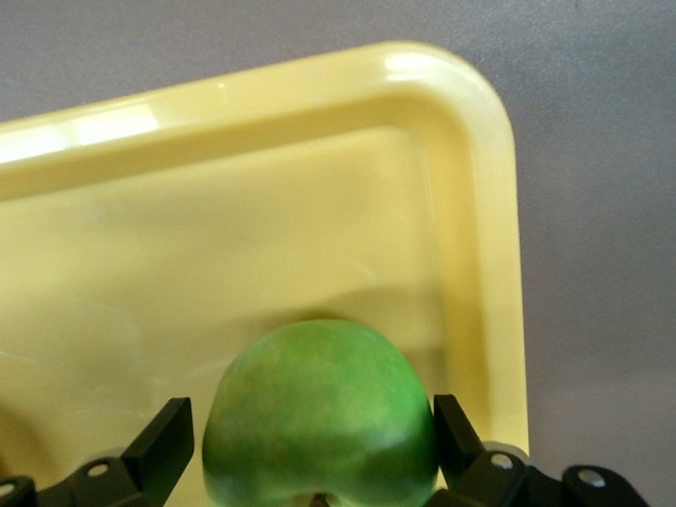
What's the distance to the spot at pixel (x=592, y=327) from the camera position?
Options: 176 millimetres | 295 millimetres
176 millimetres

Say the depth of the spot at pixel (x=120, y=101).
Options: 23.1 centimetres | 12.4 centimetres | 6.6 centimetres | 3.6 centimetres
12.4 centimetres

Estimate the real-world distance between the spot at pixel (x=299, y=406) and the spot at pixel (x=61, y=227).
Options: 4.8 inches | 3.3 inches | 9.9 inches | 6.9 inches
4.8 inches

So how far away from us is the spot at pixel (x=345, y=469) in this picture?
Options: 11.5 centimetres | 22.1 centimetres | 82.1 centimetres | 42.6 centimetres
11.5 centimetres

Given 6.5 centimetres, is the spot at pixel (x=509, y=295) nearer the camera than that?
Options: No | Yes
No

